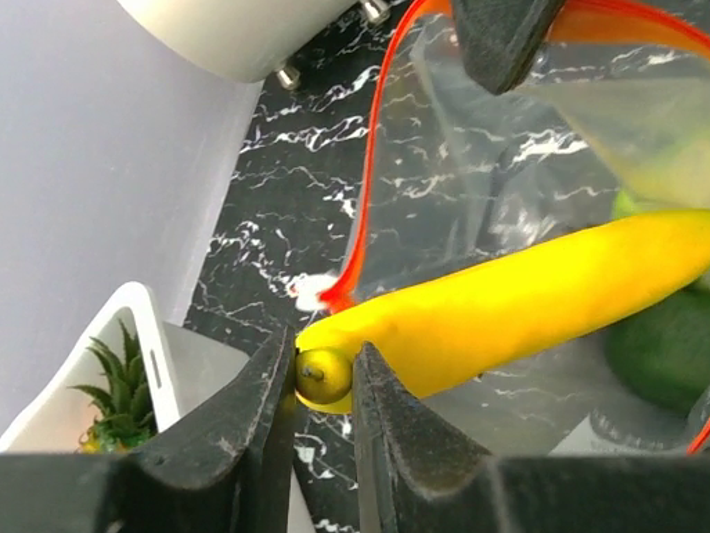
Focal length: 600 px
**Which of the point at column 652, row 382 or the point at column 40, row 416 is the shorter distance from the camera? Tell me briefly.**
The point at column 652, row 382 is nearer.

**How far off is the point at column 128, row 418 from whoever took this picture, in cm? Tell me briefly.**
The point at column 128, row 418 sits about 49.1 cm away.

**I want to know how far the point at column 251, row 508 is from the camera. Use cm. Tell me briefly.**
6.4 cm from the camera.

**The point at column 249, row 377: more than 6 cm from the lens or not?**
Yes.

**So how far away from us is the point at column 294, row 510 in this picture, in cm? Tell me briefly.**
Somewhere near 46.2 cm.

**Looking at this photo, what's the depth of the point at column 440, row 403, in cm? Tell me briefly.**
I'd say 43.9 cm.

